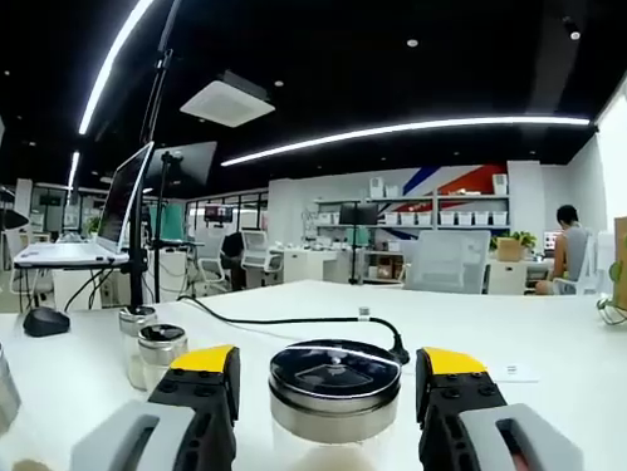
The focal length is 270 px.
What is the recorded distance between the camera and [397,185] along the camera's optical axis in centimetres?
509.1

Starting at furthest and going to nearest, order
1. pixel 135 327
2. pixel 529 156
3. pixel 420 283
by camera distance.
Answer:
1. pixel 529 156
2. pixel 420 283
3. pixel 135 327

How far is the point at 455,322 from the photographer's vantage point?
0.50 m

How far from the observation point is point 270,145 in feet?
14.68

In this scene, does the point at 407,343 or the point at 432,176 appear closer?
the point at 407,343

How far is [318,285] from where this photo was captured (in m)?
1.00

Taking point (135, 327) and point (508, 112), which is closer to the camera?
point (135, 327)

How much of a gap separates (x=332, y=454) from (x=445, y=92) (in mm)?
3601

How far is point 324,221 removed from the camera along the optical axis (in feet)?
16.97

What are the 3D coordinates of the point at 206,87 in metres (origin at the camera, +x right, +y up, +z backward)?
(-1.202, 1.619, -2.427)

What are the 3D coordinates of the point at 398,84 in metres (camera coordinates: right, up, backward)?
(1.007, 1.822, -2.707)

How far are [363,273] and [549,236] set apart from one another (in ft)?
11.49

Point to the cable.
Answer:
(294, 322)

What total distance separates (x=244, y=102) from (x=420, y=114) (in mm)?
2433

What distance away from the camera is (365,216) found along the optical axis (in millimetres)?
3763

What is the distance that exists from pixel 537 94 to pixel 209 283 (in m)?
4.48

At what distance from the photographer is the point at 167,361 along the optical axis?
172mm

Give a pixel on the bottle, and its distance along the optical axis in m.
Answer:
(334, 432), 0.074 m

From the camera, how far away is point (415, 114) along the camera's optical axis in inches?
132.53
